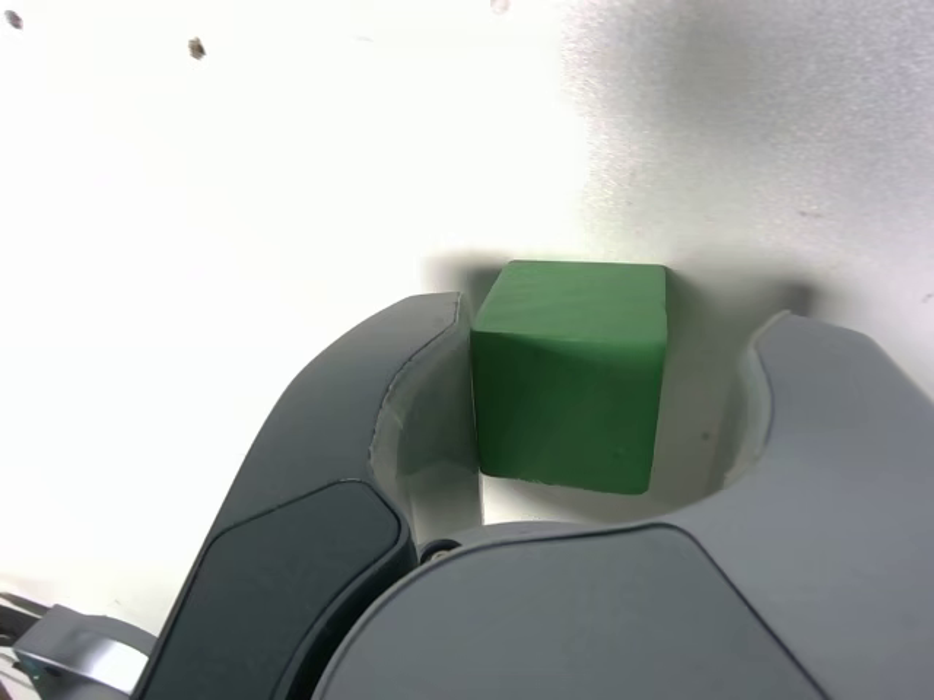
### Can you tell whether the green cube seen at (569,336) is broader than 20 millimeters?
yes

